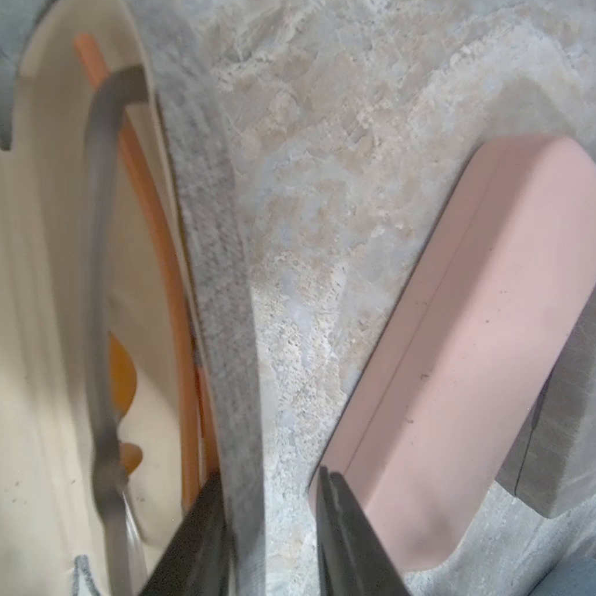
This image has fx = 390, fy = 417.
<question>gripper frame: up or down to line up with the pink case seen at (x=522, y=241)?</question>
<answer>up</answer>
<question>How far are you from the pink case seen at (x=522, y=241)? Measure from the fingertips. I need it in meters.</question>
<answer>0.102 m</answer>
